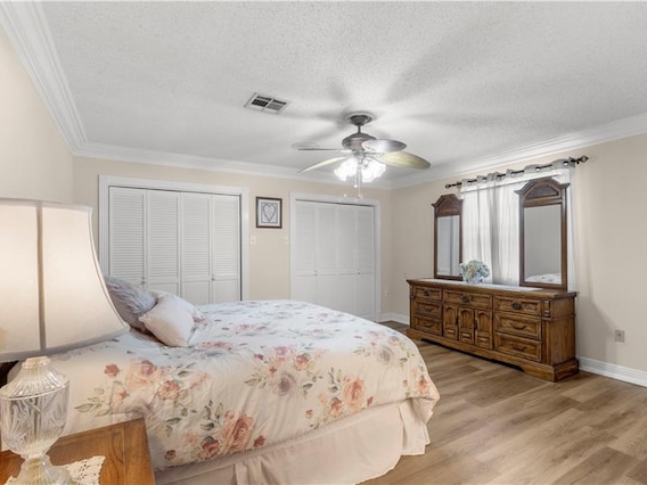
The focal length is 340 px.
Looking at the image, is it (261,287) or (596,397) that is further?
(261,287)

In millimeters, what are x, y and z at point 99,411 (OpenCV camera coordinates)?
(-899, 679, 1380)

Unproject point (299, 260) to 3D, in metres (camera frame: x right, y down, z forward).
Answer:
(-0.36, 0.26, 5.07)

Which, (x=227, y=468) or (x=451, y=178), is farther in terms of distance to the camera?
(x=451, y=178)

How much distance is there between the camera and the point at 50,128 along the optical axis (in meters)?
2.62

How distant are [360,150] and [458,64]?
96cm

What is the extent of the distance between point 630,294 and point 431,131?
2400 millimetres

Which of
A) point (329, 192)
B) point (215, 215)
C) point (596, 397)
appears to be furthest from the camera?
point (329, 192)

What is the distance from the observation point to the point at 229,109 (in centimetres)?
285

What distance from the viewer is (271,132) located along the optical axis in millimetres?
3387

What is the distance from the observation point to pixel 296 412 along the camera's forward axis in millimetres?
1748

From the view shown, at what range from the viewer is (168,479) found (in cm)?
150

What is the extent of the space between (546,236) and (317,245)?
2942 mm

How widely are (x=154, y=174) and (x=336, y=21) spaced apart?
3.14 m

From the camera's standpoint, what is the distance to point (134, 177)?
3975 mm

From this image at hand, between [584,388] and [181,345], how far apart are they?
341 centimetres

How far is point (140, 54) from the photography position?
204 cm

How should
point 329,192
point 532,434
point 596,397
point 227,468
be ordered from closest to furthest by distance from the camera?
1. point 227,468
2. point 532,434
3. point 596,397
4. point 329,192

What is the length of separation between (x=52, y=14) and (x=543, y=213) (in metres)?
4.39

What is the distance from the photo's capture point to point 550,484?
1857 millimetres

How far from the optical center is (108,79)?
2323 mm

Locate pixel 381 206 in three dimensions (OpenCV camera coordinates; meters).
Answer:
(0.98, -0.61, 5.82)

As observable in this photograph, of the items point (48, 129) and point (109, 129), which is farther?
point (109, 129)
